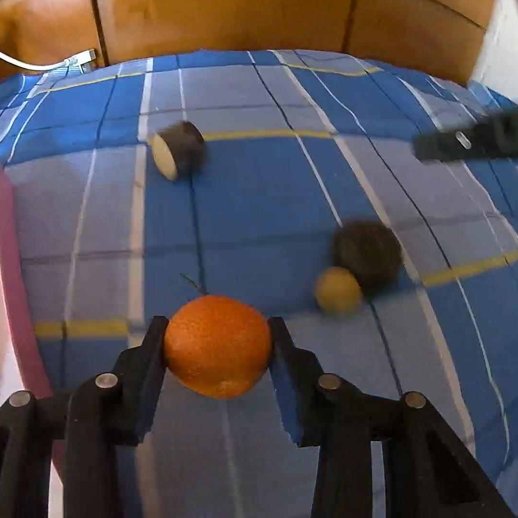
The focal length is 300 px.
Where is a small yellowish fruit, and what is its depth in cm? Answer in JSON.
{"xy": [337, 290], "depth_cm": 13.9}
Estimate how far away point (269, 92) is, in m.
0.287
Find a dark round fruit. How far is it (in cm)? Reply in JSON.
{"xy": [367, 258], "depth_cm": 14.7}
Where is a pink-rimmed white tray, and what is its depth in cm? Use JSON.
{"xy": [6, 248], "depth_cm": 14.6}
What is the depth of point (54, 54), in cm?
32.7
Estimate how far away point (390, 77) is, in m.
0.314
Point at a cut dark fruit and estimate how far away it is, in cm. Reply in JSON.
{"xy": [177, 149], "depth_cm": 18.7}
